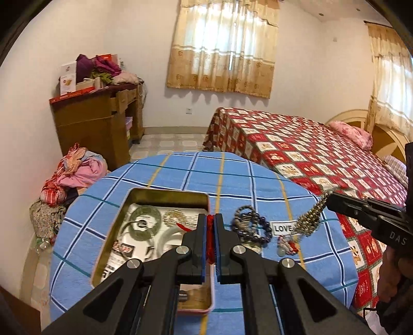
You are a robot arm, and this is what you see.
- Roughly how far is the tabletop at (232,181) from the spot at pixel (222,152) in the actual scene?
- 0.154 metres
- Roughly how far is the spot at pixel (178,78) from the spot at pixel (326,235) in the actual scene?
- 2.134 metres
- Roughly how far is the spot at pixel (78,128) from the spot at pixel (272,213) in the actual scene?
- 1.328 metres
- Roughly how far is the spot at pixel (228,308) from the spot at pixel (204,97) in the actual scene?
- 2.255 metres
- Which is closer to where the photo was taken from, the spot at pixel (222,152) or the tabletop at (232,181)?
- the tabletop at (232,181)
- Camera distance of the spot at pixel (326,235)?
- 0.240 metres
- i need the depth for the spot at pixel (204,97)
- 2.006 metres
